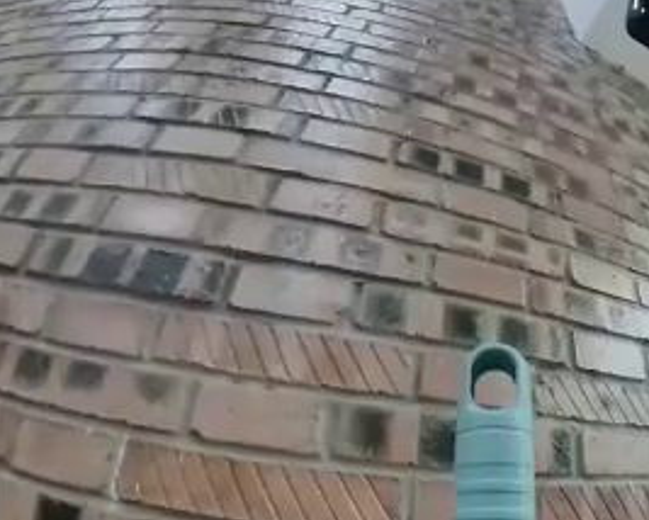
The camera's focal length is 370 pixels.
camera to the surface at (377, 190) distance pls ~46.4 cm
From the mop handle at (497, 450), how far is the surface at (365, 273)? ~31.6 cm
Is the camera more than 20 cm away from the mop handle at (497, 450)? Nope
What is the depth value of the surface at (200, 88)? ~58.5 cm
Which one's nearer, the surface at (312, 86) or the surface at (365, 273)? The surface at (365, 273)
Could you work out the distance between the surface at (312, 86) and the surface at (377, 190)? ~23.7 cm
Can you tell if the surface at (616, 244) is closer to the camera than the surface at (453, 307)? Nope
